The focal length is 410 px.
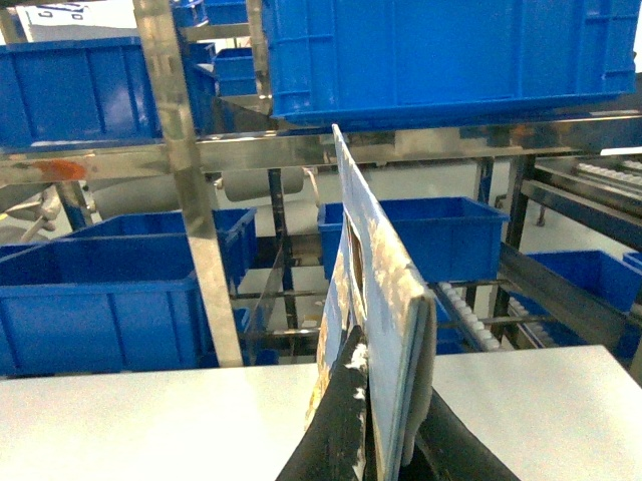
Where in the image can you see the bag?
(376, 332)

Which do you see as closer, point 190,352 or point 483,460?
point 483,460

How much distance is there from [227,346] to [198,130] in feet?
1.025

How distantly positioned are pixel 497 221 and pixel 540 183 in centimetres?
23.2

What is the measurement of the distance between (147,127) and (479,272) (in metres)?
0.824

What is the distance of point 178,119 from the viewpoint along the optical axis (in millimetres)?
458

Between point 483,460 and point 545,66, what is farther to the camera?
point 545,66

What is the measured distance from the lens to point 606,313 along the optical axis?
0.740 m

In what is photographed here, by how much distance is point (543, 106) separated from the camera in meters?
0.468

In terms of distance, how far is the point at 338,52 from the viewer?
0.425m

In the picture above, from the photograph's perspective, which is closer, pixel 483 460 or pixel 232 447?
pixel 483 460

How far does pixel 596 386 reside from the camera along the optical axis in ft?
1.801

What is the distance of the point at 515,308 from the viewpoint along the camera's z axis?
1.376 meters

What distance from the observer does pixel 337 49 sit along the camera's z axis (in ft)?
1.388

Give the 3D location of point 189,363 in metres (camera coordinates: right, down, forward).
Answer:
(-0.241, 0.194, 0.696)

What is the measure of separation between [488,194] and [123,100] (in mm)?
988

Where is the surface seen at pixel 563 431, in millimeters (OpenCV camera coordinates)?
(285, 222, 492)

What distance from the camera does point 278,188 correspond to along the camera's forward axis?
1195 mm
